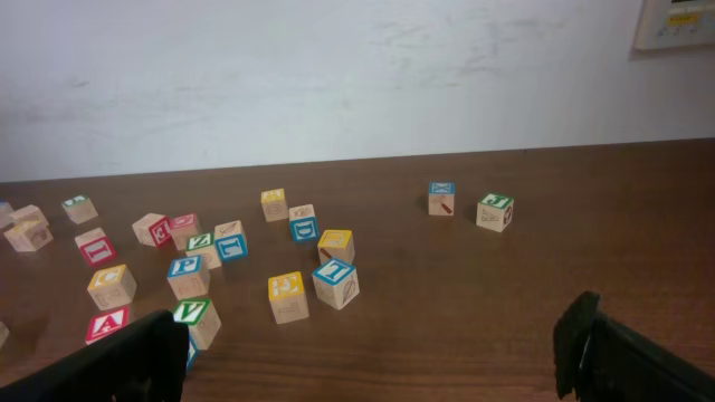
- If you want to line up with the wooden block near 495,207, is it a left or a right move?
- right
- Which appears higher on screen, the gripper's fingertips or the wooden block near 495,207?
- the wooden block near 495,207
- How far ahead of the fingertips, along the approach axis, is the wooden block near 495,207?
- approximately 0.291 metres
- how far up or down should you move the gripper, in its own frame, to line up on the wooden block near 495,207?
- 0.102 metres down
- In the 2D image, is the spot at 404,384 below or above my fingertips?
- below
